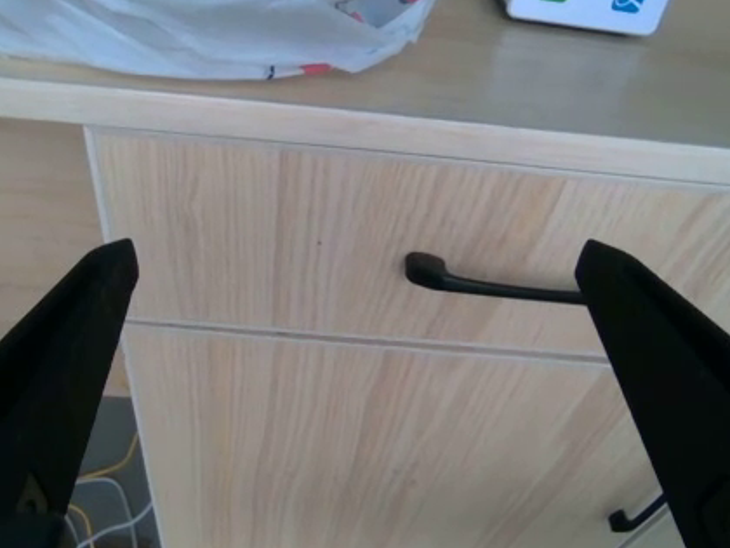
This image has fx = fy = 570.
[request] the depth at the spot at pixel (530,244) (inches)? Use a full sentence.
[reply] The spot at pixel (530,244) is at a depth of 12.7 in.
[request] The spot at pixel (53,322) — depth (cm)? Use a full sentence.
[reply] The spot at pixel (53,322) sits 8.9 cm from the camera.
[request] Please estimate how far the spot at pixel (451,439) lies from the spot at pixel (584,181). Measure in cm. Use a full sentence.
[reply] distance from the spot at pixel (451,439) to the spot at pixel (584,181) is roughly 22.9 cm
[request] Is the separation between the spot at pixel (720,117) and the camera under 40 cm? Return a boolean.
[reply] True
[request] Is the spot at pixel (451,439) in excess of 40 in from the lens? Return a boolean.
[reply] False
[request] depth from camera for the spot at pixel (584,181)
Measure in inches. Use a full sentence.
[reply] The camera sees the spot at pixel (584,181) at a depth of 11.6 in.
